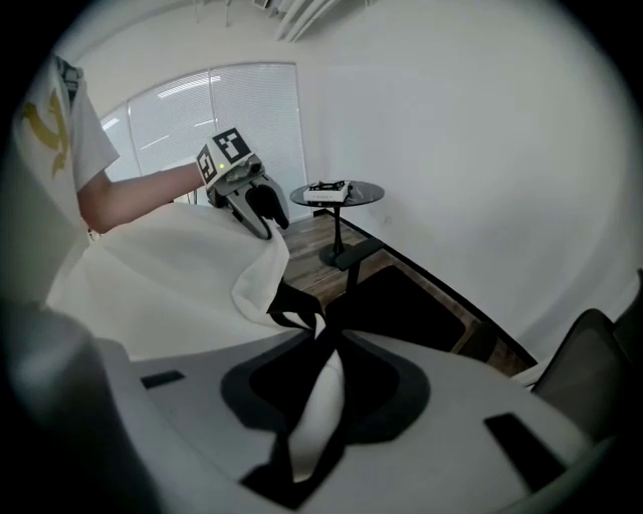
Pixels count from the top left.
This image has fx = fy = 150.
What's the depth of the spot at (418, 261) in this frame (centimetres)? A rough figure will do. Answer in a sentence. The spot at (418, 261) sits 136 centimetres from the camera.
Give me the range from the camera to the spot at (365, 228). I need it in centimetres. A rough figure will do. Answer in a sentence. The spot at (365, 228) appears at a camera distance of 189 centimetres.
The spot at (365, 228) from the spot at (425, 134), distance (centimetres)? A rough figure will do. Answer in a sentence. From the spot at (365, 228) to the spot at (425, 134) it is 123 centimetres.
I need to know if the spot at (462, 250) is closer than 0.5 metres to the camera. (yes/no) No
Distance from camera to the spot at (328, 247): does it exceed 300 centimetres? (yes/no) No
